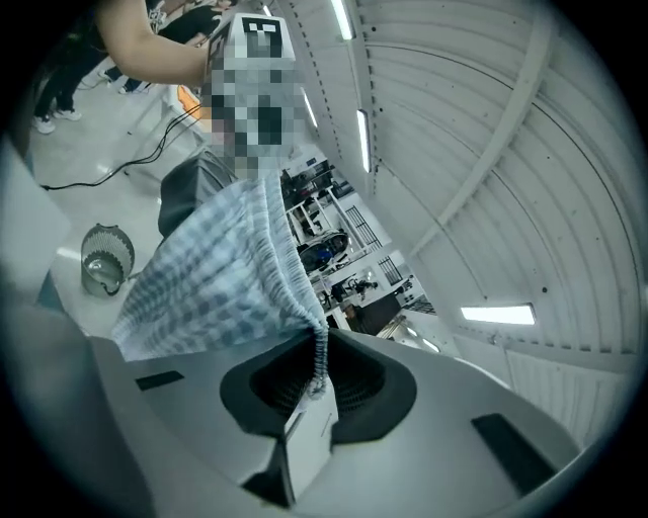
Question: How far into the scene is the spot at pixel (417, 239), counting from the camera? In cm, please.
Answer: 296.4

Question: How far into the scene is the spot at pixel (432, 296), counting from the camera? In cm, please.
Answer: 298.5

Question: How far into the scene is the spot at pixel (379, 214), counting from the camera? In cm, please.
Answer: 395.1

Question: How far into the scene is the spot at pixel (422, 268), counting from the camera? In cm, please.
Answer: 321.4

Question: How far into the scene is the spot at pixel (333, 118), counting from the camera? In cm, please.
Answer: 316.7

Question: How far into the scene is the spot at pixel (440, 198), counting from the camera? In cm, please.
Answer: 175.9

